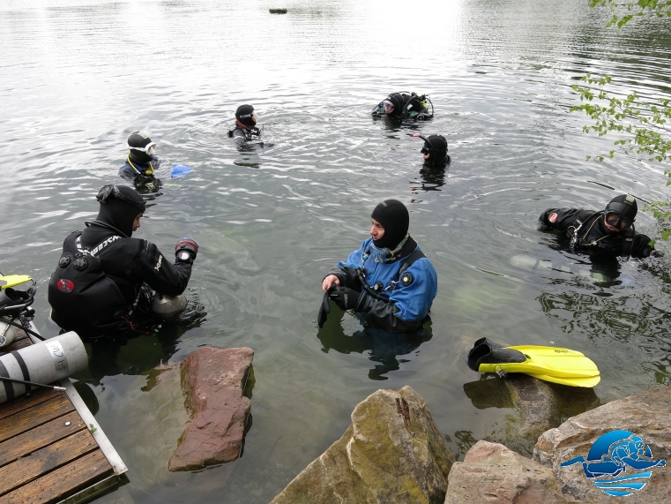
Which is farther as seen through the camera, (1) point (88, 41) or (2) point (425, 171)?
(1) point (88, 41)

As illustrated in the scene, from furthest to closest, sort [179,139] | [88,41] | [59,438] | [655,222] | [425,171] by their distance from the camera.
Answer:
[88,41], [179,139], [425,171], [655,222], [59,438]

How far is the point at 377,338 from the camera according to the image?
17.5ft

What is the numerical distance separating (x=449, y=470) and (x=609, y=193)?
7.26 metres

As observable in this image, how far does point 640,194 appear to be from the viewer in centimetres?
896

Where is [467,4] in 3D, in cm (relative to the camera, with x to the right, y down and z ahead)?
(1200, -2242, 4514)

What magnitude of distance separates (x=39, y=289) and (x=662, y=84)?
1802 cm

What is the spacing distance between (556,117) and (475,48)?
1228 cm

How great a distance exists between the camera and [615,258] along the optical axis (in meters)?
7.00

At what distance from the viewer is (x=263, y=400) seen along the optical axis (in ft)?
15.1

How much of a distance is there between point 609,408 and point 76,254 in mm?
4803

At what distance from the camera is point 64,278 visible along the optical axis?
4598 mm

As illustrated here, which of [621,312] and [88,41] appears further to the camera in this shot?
[88,41]

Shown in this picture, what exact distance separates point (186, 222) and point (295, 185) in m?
2.16

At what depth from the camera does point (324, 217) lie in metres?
8.03

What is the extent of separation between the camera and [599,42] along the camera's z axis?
77.5 ft

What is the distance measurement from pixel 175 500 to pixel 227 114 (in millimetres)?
11171

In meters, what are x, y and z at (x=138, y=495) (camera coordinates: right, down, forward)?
(-1.43, 1.77, 3.62)

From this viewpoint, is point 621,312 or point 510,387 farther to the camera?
point 621,312

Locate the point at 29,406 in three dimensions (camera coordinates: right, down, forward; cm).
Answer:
(-255, 128, 412)

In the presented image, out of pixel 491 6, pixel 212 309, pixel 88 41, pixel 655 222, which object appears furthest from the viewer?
pixel 491 6

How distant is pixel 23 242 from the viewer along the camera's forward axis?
734 centimetres

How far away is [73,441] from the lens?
3.81 m
